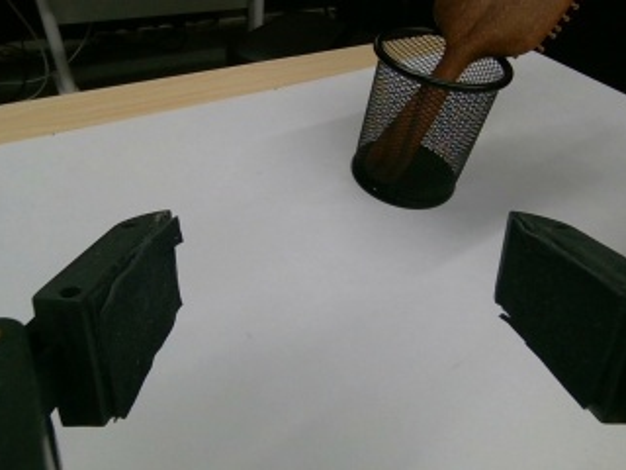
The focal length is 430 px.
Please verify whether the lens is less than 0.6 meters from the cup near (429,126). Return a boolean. True
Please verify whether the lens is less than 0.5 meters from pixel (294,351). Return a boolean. True
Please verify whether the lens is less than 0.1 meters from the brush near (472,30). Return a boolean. False
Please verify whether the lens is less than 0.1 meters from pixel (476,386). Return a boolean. False
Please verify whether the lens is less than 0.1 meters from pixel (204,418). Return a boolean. False
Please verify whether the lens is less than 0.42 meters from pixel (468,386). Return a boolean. True
